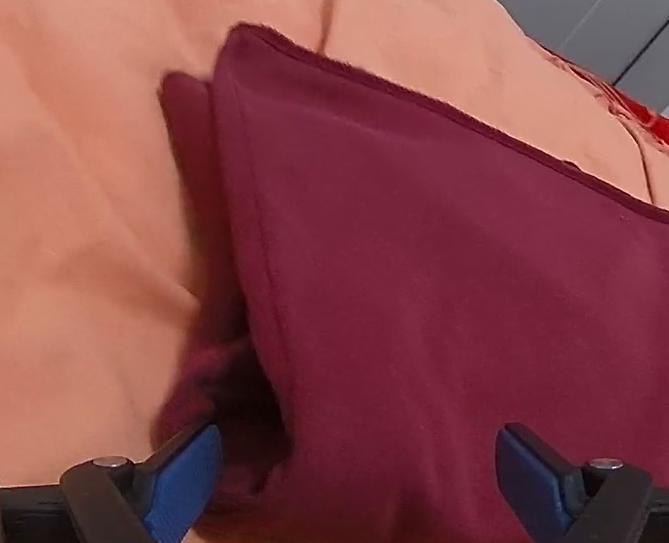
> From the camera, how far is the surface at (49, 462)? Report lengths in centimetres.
about 15.1 centimetres
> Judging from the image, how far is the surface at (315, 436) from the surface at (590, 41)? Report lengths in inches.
about 75.6 inches
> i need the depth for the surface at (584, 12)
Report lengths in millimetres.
about 1665 millimetres
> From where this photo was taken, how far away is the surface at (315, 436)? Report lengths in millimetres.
about 158 millimetres
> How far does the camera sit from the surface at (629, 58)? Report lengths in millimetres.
about 1786 millimetres
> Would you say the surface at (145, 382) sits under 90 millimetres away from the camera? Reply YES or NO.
NO
